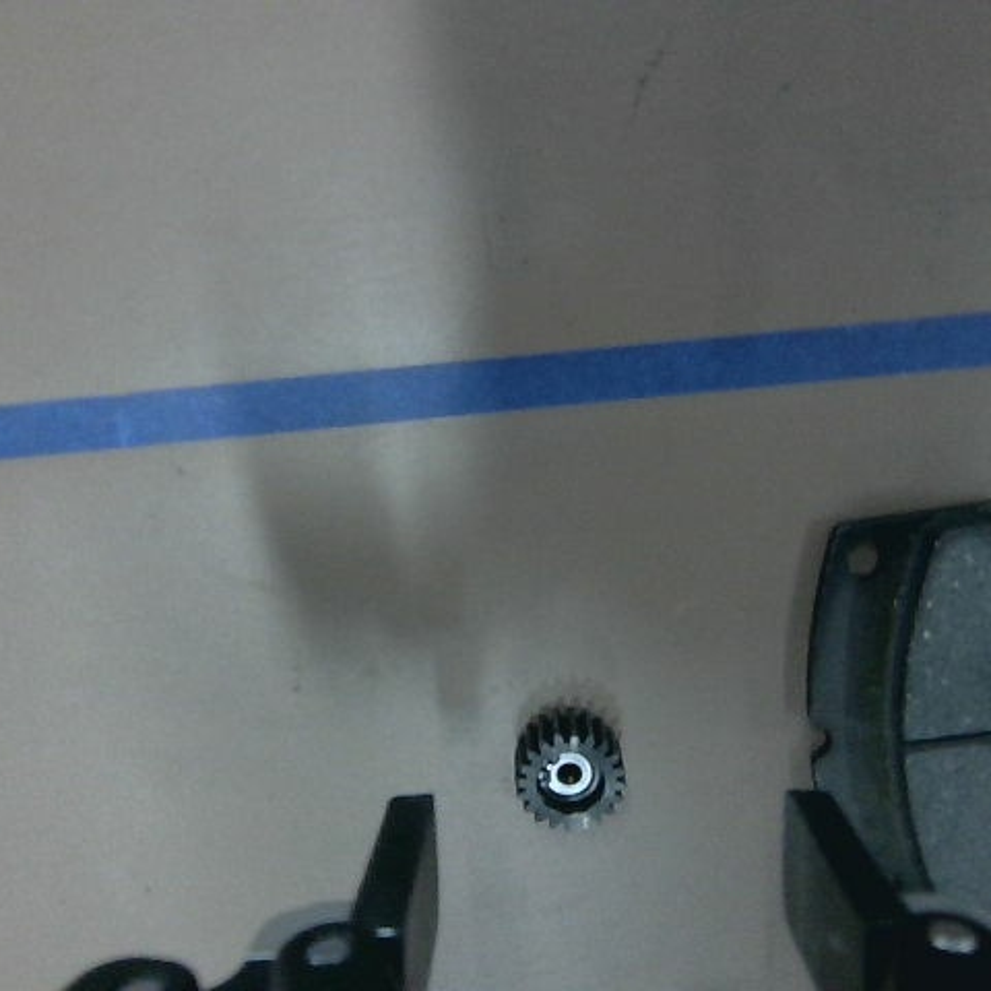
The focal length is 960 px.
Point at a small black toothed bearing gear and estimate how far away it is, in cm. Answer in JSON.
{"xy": [566, 754], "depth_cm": 19.5}
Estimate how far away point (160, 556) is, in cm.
18.5
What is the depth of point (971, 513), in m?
0.181
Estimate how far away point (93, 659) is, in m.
0.189
